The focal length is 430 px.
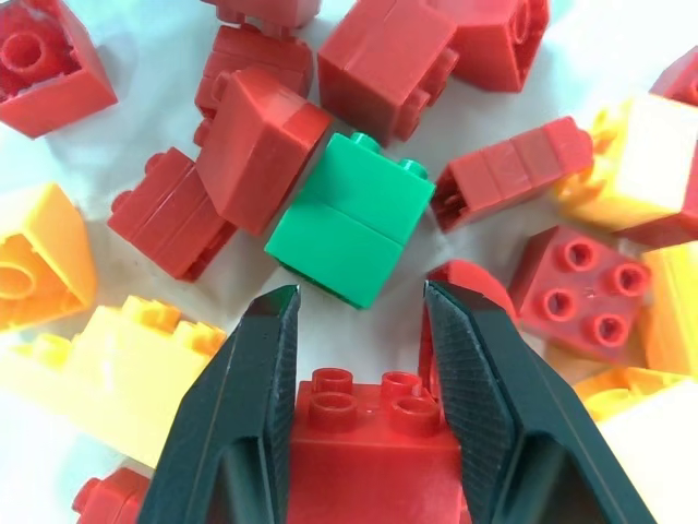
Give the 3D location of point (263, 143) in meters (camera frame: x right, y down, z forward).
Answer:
(-0.018, -0.027, 0.099)

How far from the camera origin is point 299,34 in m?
0.143

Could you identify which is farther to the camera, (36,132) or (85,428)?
(36,132)

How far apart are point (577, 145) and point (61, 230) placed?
143 millimetres

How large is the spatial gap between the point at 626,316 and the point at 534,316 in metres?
0.024

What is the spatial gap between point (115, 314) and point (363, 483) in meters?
0.069

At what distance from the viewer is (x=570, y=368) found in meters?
0.128

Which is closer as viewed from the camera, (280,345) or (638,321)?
(280,345)

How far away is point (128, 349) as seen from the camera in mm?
100

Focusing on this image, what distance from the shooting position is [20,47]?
0.118 m

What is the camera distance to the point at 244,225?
0.113 m

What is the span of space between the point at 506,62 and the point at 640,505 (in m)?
0.115

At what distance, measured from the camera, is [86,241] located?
0.432 ft

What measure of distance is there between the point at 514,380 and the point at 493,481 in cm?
1.6

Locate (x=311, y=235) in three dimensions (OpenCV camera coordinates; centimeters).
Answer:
(-0.8, -0.7, 10.8)

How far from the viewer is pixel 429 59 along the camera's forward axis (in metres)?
0.111

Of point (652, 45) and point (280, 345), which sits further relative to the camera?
point (652, 45)

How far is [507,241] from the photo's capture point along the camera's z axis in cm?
13.5

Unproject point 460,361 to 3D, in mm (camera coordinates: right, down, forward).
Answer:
(22, 18, 79)

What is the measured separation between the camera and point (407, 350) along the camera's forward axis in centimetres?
13.0

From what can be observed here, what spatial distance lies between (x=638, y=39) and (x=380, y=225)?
119mm
